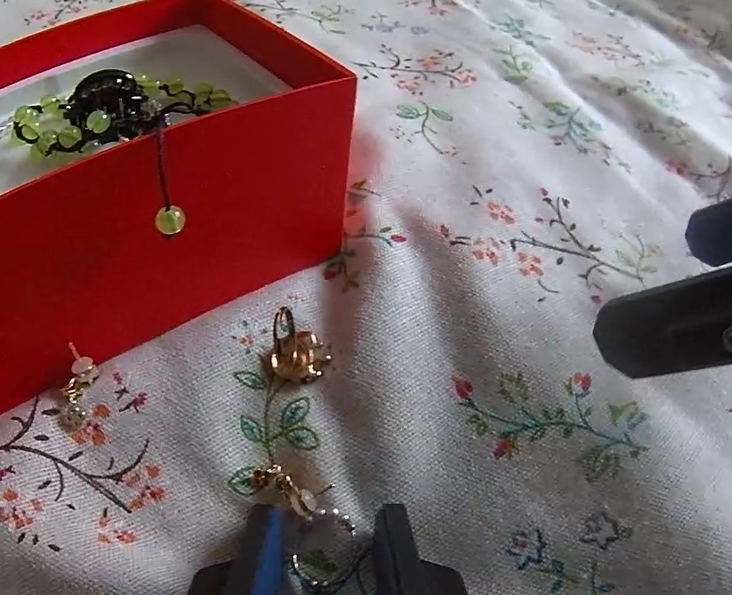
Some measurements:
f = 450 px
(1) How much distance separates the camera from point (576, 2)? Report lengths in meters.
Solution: 0.360 meters
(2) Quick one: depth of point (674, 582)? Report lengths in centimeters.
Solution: 10.9 centimeters
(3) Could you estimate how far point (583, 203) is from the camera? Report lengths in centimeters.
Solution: 19.9 centimeters
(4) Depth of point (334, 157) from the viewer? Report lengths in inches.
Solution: 5.3 inches
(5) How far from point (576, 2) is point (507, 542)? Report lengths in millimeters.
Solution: 410 millimeters
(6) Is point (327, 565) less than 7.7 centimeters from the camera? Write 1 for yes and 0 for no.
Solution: 0
